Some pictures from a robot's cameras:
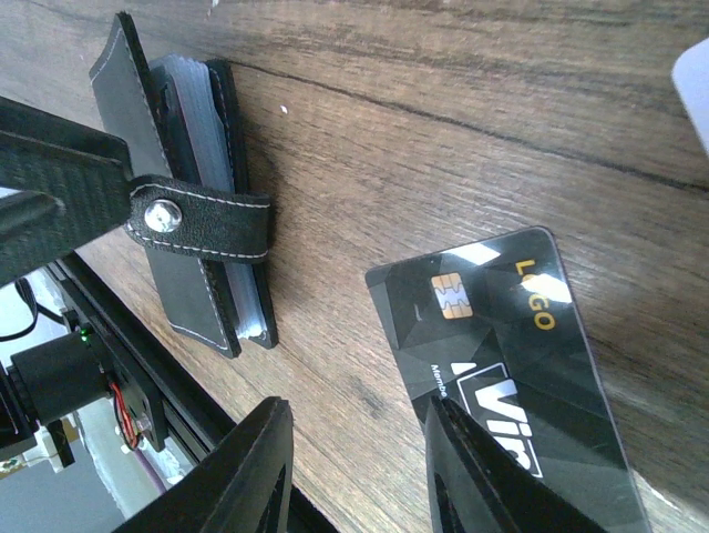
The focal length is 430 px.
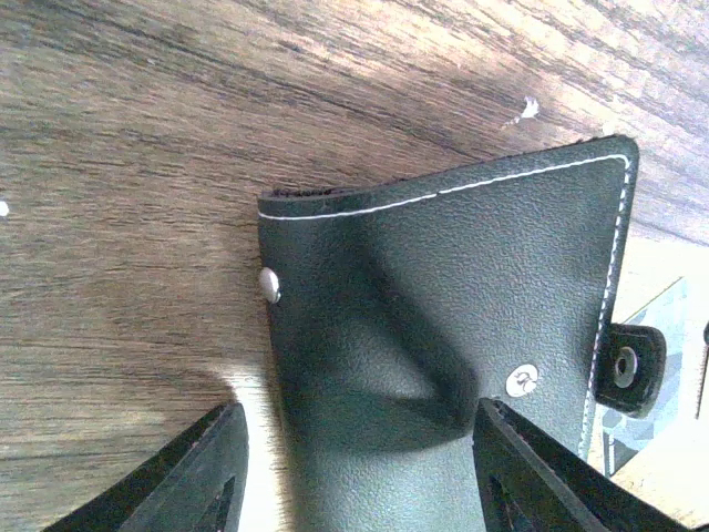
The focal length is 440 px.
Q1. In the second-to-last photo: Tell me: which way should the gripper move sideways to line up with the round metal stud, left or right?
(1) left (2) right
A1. (1)

